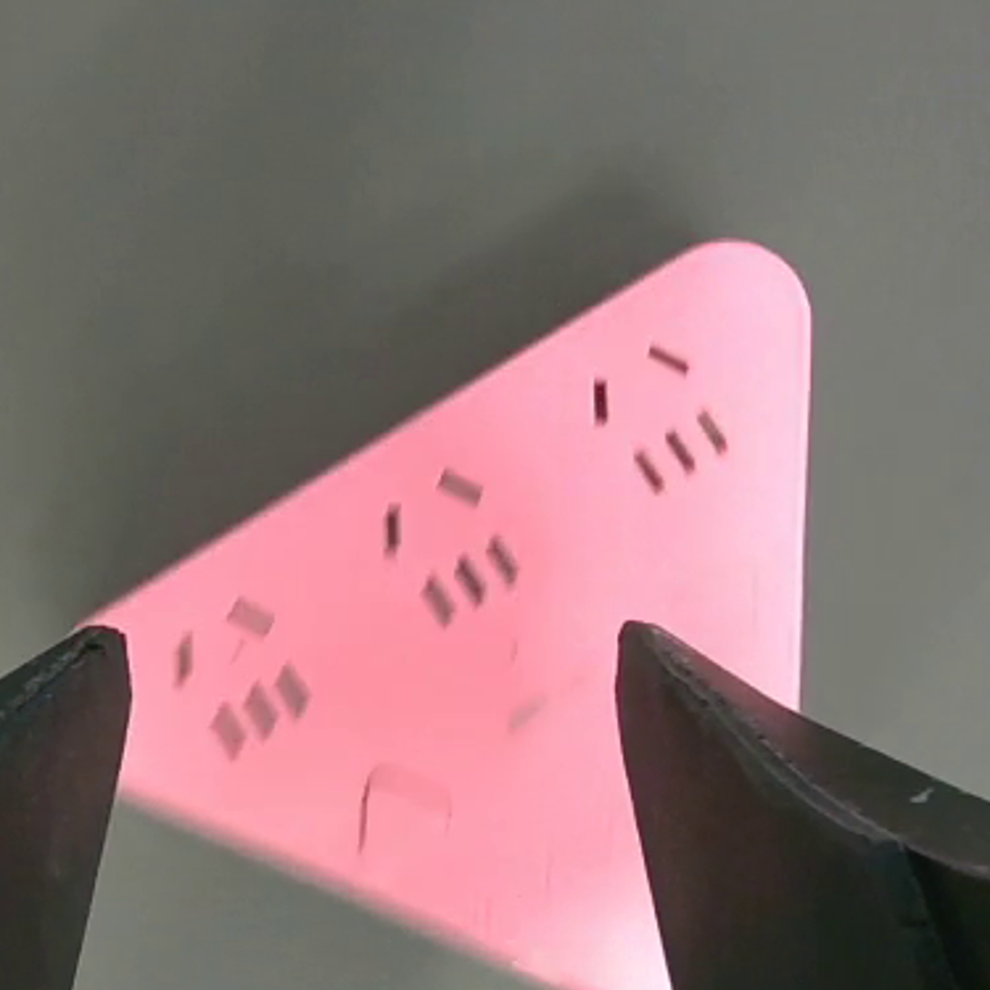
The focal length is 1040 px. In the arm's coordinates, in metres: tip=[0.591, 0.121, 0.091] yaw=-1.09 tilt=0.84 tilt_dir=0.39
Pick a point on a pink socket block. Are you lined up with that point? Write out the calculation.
Pink socket block: pixel (376, 669)
Spot straight below the gripper: (358, 631)
Gap right in the picture ≈ 0.002 m
Gap up in the picture ≈ -0.007 m
Picture right, in the arm's axes = (cos(yaw), sin(yaw)) = (cos(-1.09), sin(-1.09)) = (0.462, -0.887)
Picture up, in the arm's axes = (-sin(yaw), cos(yaw)) = (0.887, 0.462)
Move = gap right * picture right + gap up * picture up = 0.002 * (0.462, -0.887) + (-0.007) * (0.887, 0.462) = (-0.005, -0.005) m
Goal = tip + move = (0.591, 0.121) + (-0.005, -0.005) = (0.586, 0.116) m
Distance to move = sqrt((-0.005)^2 + (-0.005)^2) = 0.007 m
Lined up (within 0.02 m)? 0.007 < 0.02, so yes
